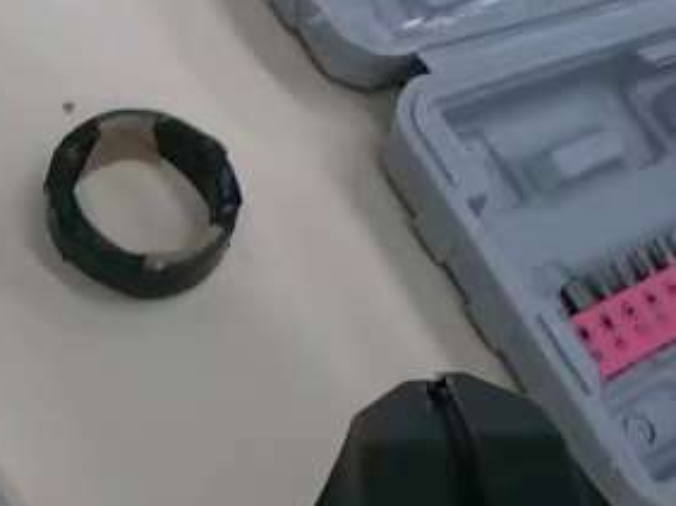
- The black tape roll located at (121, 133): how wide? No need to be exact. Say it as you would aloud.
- four centimetres
